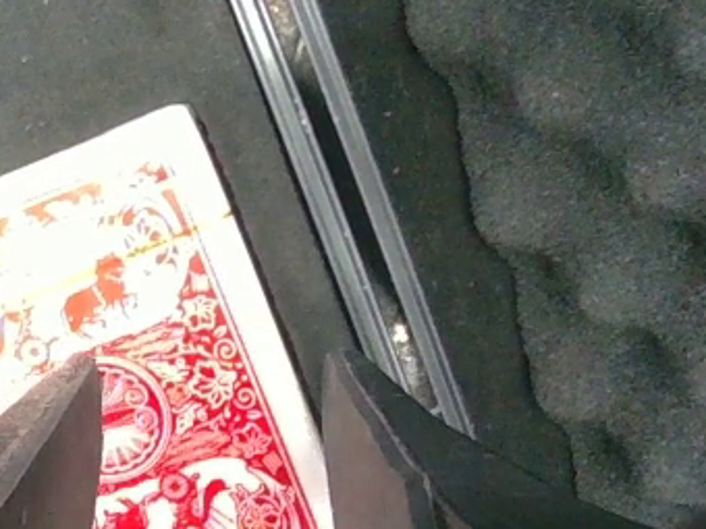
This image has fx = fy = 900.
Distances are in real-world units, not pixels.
Straight-line distance, point (476, 243) to point (310, 378)? Round it.
Roughly 4 cm.

Say the depth of point (476, 243). Round it.
Roughly 16 cm.

depth from camera for point (609, 285)
Round it.
Roughly 15 cm.

What's the distance from my viewpoint to point (493, 260)? Round it.
Roughly 16 cm.

Along the viewing direction, how far away is point (702, 73)? Round it.
Roughly 13 cm.

depth of point (530, 166)
Round it.
Roughly 15 cm.

